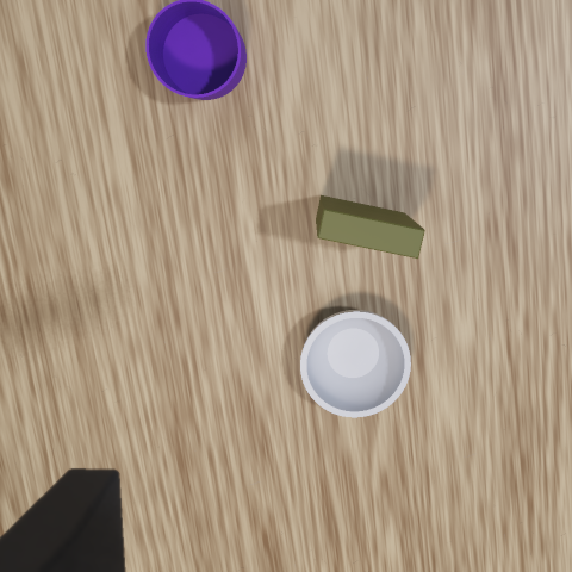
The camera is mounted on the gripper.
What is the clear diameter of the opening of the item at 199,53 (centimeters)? 5.8 centimetres.
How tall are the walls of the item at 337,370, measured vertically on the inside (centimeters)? 3.0 centimetres.
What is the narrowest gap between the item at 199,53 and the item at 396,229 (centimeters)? 10.0 centimetres.
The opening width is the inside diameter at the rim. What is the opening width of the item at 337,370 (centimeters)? 7.4 centimetres.
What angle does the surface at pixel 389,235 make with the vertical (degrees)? 90 deg.
